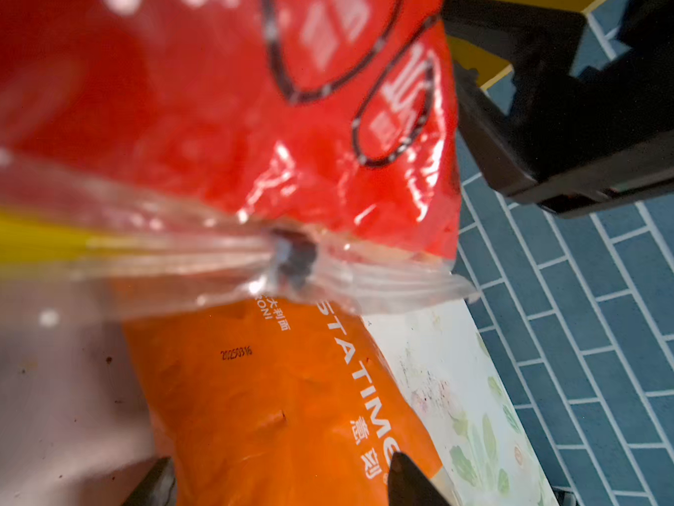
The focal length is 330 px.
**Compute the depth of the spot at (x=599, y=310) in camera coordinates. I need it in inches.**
I'd estimate 20.5 in.

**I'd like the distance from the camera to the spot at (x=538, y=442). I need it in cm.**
58.6 cm, roughly.

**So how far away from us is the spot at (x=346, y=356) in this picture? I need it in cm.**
Depth: 19.8 cm.

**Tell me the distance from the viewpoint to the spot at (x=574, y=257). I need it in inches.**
Somewhere near 20.9 in.

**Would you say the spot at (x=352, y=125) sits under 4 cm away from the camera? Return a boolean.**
false

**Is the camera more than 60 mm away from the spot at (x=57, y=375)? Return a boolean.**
true

